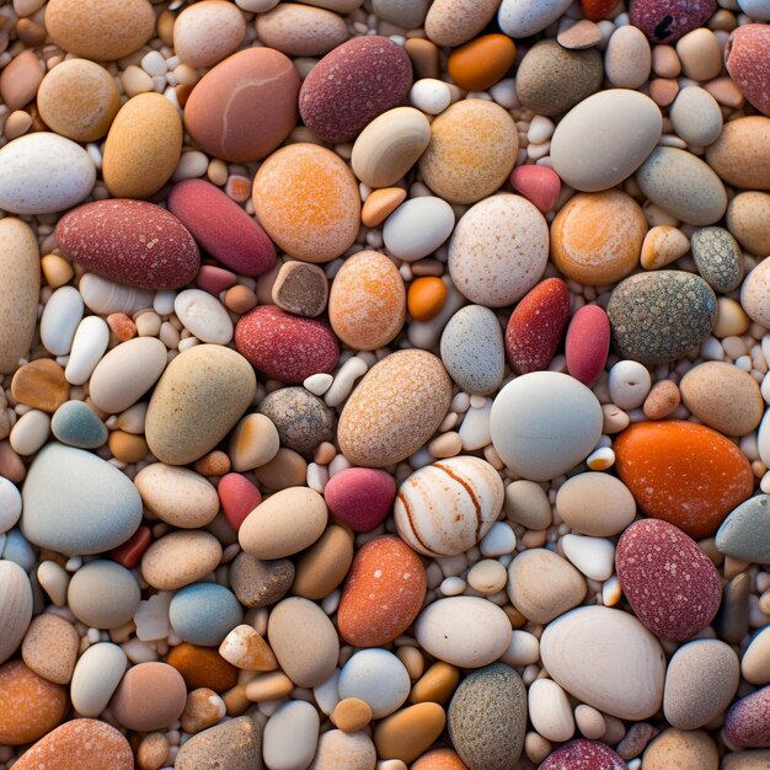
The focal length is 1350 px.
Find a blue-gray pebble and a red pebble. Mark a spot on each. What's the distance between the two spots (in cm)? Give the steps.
Blue-gray pebble: pixel (78, 502), depth ≈ 41.0 cm
Red pebble: pixel (130, 244), depth ≈ 41.3 cm
Difference across the image ≈ 8.0 cm
Depth difference = 41.3 - 41.0 = 0.3 cm
Straight-line distance = √(difference across the image² + depth difference²) = √(8.0² + 0.3²) = 8.0 cm
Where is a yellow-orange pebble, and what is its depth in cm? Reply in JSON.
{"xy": [598, 238], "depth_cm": 41.9}
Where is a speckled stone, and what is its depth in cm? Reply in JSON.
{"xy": [661, 315], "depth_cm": 41.3}
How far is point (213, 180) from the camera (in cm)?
43.0
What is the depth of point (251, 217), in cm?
43.1
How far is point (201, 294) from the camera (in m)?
0.424
